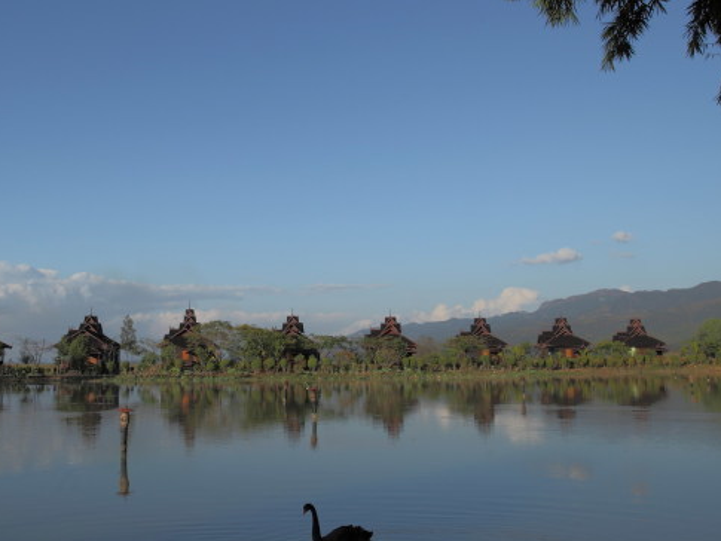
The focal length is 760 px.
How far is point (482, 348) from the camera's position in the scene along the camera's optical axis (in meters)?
80.3

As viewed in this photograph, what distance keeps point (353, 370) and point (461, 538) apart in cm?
5686

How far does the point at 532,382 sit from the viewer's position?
6321 cm

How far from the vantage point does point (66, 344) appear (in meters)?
75.7

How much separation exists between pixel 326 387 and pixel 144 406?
18.9 m

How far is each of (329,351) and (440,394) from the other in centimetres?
2585

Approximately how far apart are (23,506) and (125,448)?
3742 mm

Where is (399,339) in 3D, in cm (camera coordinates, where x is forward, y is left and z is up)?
(7691, -336, -683)

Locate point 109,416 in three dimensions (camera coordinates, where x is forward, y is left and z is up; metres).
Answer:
(34.69, 11.93, -6.92)

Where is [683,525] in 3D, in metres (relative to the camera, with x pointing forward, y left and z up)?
(14.41, -5.51, -4.46)

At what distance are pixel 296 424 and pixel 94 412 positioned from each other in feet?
39.1

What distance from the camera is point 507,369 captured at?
3003 inches

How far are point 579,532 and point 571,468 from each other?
277 inches

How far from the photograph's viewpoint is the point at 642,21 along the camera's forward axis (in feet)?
45.8

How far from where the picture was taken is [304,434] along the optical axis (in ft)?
91.3

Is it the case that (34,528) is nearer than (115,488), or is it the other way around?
(34,528)

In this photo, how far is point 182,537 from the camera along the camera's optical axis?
41.0 feet

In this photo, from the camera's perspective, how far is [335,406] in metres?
41.5

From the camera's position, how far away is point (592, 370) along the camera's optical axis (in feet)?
255
